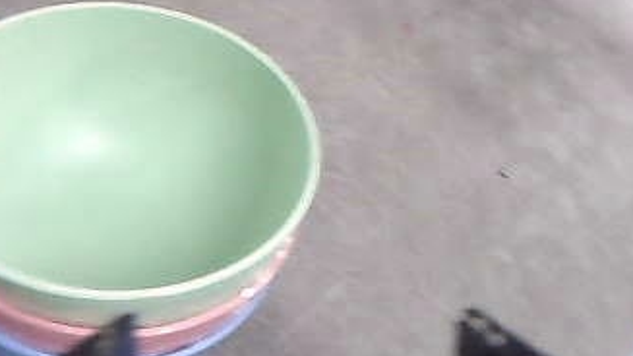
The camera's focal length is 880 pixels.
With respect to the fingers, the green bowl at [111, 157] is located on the left.
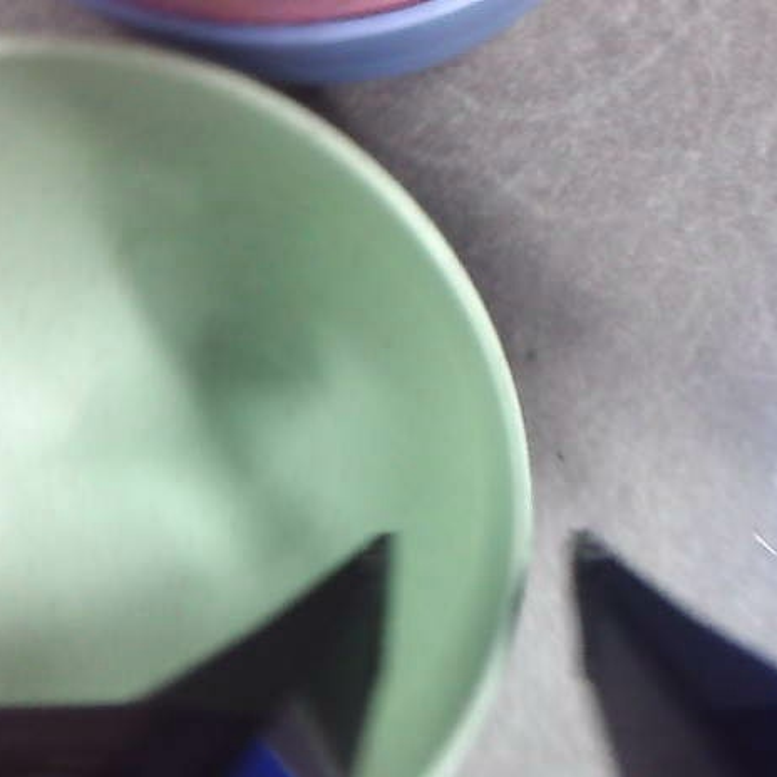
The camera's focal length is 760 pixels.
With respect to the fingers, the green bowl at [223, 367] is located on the left.
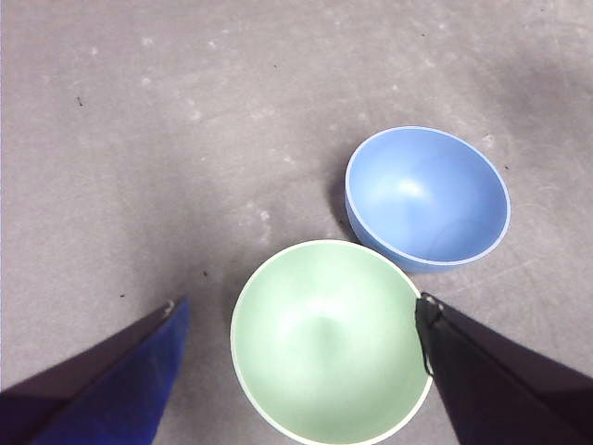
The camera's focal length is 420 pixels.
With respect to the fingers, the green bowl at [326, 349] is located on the right.
